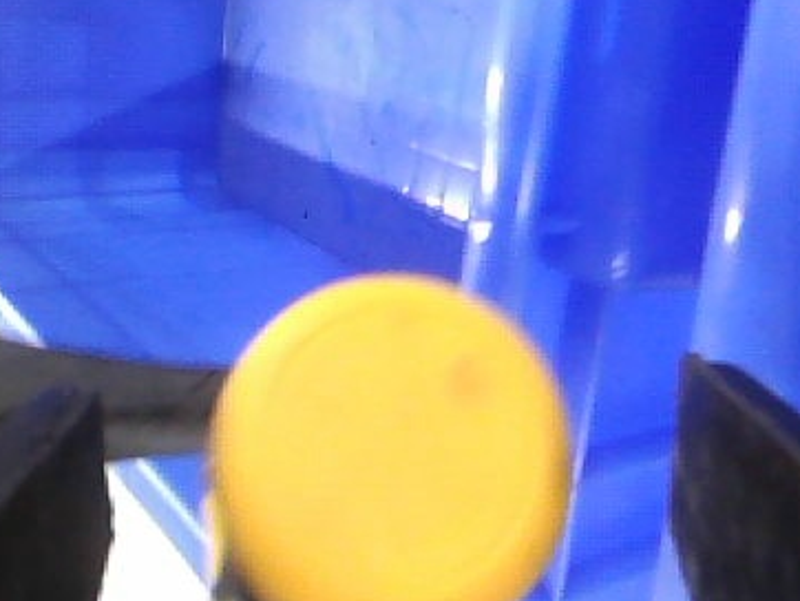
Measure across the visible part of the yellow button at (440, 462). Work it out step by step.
Real size ≈ 3.4 cm
Opposite edges: (213, 462), (569, 462)
Size in pixels = 569 - 213 = 356 px
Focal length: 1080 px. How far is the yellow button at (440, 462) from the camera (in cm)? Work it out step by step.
Distance = focal length · real size / size in pixels = 1080 · 3.4 / 356 = 10.3 cm
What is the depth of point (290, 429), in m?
0.102
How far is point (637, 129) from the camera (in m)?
0.175
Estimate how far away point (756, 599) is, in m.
0.097
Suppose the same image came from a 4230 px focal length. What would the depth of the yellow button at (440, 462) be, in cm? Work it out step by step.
Distance = focal length · real size / size in pixels = 4230 · 3.4 / 356 = 40.4 cm
